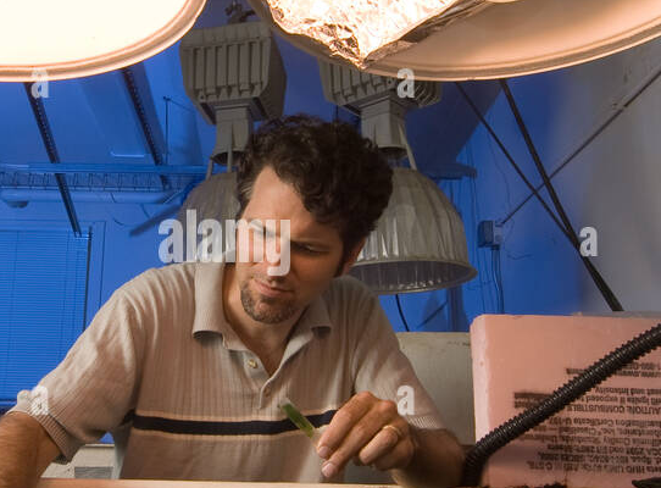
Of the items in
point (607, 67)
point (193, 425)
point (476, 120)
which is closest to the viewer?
point (193, 425)

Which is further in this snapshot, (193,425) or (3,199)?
(3,199)

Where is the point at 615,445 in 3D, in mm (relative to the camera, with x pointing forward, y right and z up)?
(1348, 467, -341)

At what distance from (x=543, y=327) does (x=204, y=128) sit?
4461mm

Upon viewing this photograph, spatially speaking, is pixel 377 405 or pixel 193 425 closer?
pixel 377 405

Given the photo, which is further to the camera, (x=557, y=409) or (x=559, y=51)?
(x=557, y=409)

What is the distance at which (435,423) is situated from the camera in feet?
5.41

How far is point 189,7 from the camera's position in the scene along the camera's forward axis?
2.65 ft

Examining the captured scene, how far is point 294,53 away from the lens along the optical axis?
451cm

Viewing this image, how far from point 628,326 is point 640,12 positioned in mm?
655

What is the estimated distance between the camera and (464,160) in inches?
212

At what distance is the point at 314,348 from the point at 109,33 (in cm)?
110

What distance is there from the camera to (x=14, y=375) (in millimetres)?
5846

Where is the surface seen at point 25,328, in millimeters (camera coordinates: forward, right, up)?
(6005, -2494, -692)

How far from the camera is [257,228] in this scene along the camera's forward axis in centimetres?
171

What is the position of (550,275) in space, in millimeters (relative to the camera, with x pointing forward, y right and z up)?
(3498, 926, -146)

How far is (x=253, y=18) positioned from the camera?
2.89m

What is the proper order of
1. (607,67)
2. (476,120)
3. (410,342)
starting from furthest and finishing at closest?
(476,120) → (607,67) → (410,342)

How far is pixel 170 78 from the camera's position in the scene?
15.7 ft

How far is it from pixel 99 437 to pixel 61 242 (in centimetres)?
518

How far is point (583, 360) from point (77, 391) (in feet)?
3.06

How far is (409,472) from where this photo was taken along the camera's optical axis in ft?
4.34

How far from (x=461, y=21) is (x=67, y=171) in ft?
16.3
